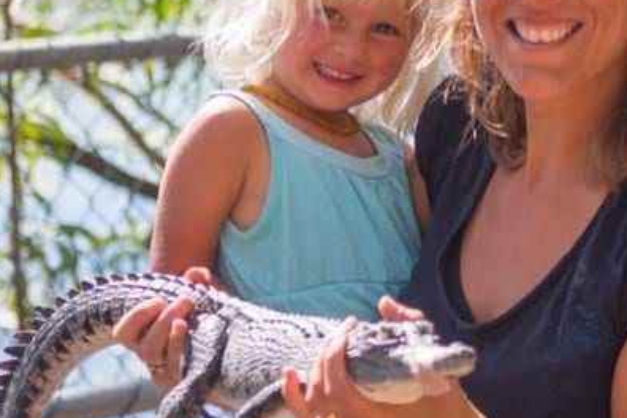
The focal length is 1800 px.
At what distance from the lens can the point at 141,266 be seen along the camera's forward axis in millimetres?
3667

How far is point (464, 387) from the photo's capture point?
2170mm

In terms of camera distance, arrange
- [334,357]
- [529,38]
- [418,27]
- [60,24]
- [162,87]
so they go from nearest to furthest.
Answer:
[334,357] → [529,38] → [418,27] → [162,87] → [60,24]

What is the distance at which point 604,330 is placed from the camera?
6.78ft

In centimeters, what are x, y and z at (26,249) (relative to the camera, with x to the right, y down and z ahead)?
(-56, 8, 351)

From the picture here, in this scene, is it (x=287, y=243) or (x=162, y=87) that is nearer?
(x=287, y=243)

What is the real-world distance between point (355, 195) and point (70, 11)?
6.18 ft

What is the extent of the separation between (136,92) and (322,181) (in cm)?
124

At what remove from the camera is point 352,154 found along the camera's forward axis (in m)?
2.58

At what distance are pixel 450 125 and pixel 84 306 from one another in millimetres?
611

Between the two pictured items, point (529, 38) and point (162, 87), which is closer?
point (529, 38)

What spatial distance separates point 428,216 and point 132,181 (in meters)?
1.23

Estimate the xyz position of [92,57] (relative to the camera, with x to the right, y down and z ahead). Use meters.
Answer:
(-0.37, -0.25, 3.02)

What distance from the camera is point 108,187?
150 inches

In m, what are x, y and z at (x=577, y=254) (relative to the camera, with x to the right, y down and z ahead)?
(0.32, 0.05, 2.15)

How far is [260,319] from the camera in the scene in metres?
2.08

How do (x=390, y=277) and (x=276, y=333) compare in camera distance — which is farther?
(x=390, y=277)

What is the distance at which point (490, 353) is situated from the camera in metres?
2.16

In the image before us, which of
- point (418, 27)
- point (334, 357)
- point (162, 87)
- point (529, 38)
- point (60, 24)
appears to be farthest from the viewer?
point (60, 24)

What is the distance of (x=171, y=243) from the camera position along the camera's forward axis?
7.90 feet

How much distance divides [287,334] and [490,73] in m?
0.62

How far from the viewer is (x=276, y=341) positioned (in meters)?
2.02

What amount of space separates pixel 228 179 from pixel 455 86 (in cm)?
37
